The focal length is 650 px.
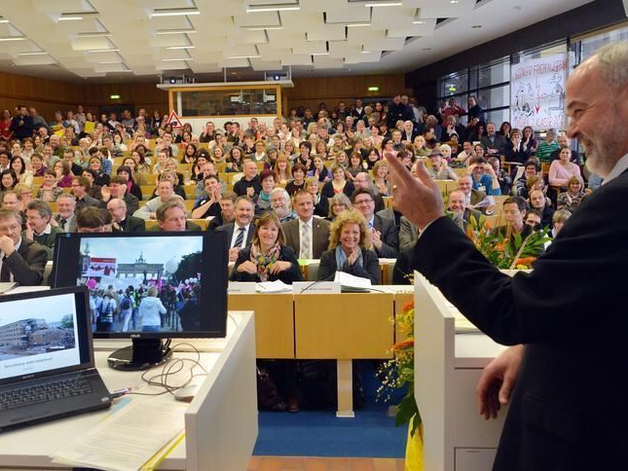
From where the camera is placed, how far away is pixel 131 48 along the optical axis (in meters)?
12.1

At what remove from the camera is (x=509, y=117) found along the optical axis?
13225 millimetres

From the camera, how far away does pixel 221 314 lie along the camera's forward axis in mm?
1921

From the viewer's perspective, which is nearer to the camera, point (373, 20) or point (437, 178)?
point (437, 178)

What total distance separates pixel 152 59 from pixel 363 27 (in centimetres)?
492

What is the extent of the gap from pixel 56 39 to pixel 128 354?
10458mm

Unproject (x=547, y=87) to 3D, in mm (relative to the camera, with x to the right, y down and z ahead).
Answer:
(4044, -2580, 11520)

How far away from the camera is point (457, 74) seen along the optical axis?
1610cm

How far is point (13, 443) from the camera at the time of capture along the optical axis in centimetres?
139

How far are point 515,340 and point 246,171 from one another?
678 centimetres

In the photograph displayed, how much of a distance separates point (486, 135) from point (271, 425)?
9645 mm

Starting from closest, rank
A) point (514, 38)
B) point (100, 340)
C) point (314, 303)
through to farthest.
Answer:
point (100, 340) → point (314, 303) → point (514, 38)

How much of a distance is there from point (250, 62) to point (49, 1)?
6.67 metres

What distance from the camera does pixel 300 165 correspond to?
7.67 m

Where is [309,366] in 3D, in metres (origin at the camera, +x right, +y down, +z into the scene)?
(-0.03, 0.75, 3.72)

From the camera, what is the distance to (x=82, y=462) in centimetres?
128

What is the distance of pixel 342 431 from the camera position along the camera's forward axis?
10.9ft

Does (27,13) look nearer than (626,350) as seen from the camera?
No

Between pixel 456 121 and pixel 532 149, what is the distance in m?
3.42

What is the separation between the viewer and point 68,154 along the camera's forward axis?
10896 mm

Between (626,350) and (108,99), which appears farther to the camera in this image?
(108,99)

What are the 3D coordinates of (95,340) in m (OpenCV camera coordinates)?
(-0.73, 0.35, 2.11)

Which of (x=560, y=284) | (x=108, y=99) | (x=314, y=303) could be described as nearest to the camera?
(x=560, y=284)
